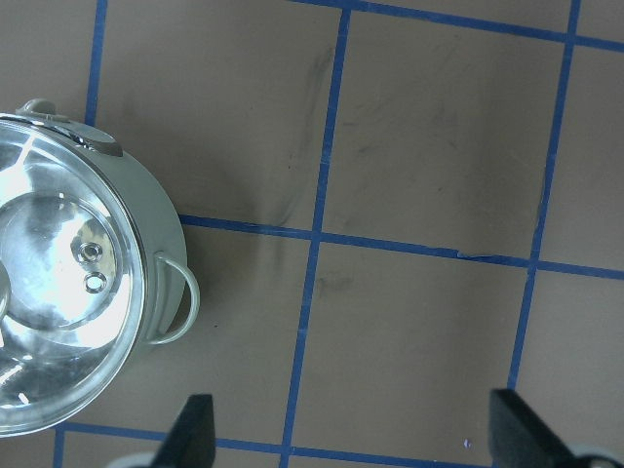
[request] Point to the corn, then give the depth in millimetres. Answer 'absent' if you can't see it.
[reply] absent
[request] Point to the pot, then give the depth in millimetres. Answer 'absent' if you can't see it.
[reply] 156,245, 362mm
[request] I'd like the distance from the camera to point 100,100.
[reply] Roughly 455mm.
